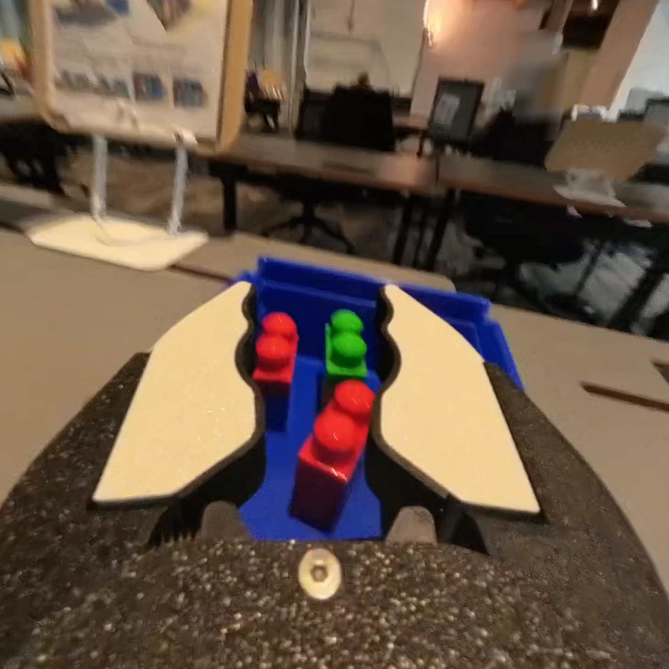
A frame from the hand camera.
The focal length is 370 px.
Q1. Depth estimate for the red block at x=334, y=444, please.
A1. Depth: 0.217 m.

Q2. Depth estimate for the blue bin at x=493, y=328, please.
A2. Depth: 0.301 m.

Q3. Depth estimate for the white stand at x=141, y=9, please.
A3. Depth: 0.467 m.

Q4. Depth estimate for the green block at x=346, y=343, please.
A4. Depth: 0.291 m.

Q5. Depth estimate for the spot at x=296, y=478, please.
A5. Depth: 0.236 m.

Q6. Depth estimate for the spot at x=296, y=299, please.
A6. Depth: 0.356 m.

